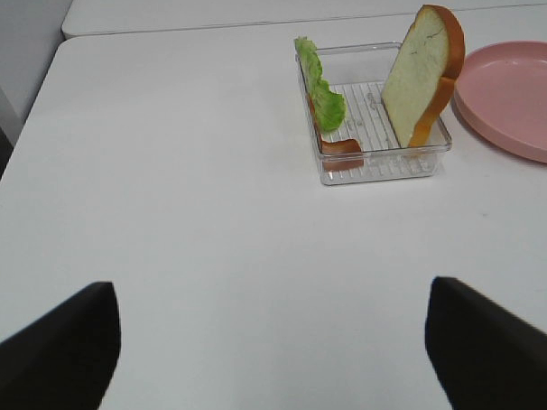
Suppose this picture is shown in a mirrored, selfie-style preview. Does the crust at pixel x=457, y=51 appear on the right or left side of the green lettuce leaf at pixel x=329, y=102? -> left
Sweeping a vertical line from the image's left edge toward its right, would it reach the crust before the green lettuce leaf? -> no
